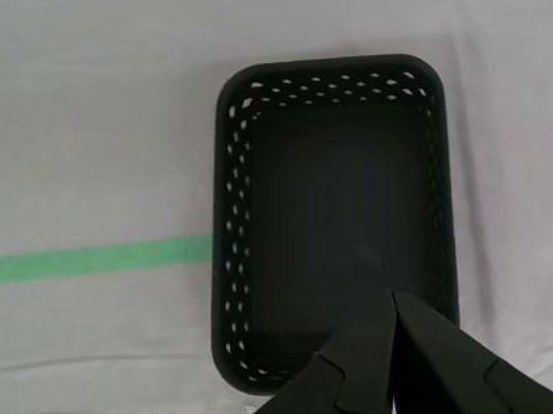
Question: How far does the spot at pixel [93, 19] sit from the basket at pixel [334, 209], in cm?
Answer: 24.1

Question: Camera-to-basket at pixel [334, 209] range, in cm?
Answer: 35.0

Question: I'd like to know the distance between the spot at pixel [411, 27] and the spot at pixel [176, 397]. In cm, please.
Answer: 29.9

Question: What's the camera's distance to the spot at pixel [385, 393], in cm?
Answer: 6.3

